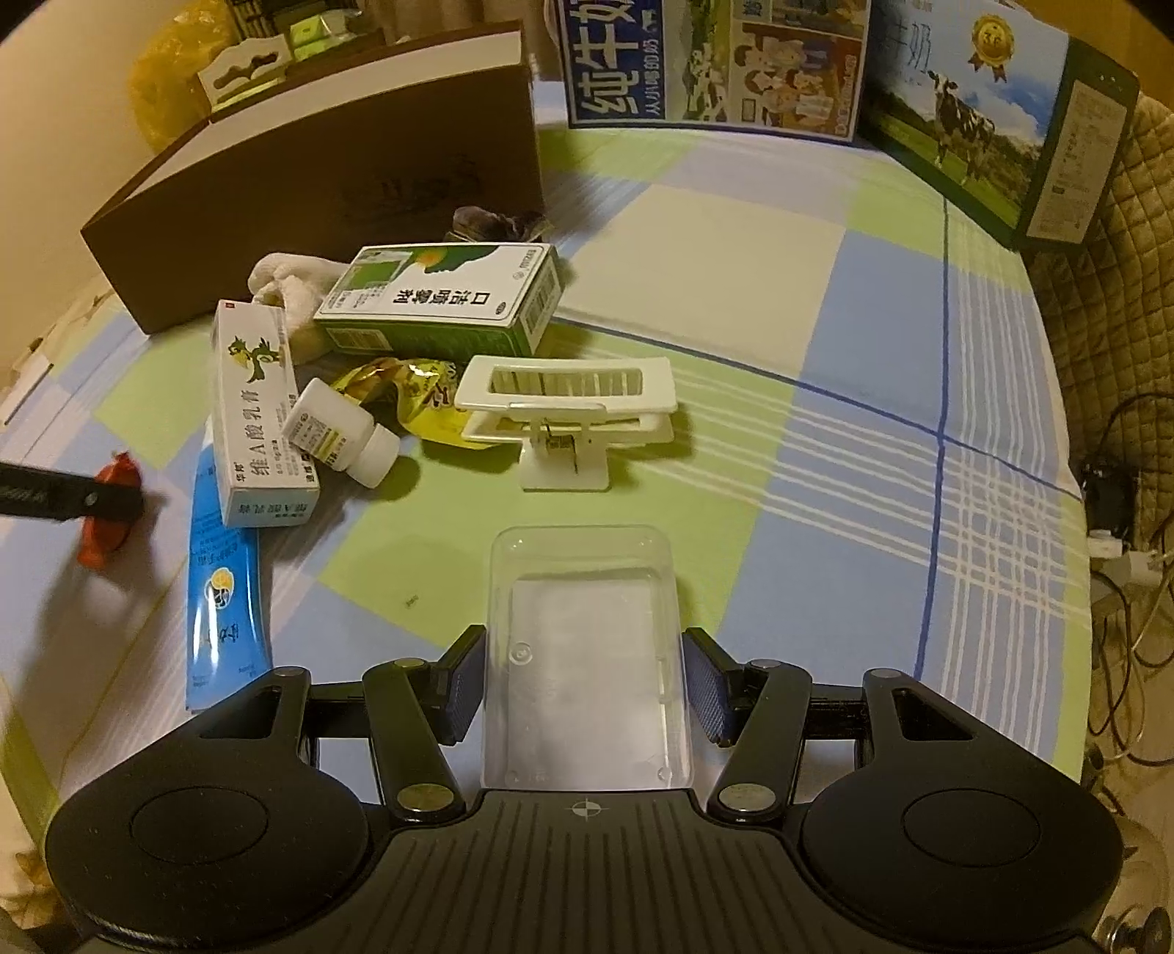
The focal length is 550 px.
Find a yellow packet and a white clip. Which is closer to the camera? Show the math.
Yellow packet: pixel (425, 385), depth: about 23.5 cm
White clip: pixel (564, 412), depth: about 20.4 cm
Depths: 20.4 < 23.5
Answer: white clip
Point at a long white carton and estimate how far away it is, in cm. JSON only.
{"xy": [266, 481], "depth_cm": 18.7}
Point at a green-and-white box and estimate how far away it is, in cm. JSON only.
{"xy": [450, 299], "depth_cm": 22.8}
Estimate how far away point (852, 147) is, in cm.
40.6
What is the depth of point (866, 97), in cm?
38.5
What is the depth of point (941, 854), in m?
0.041
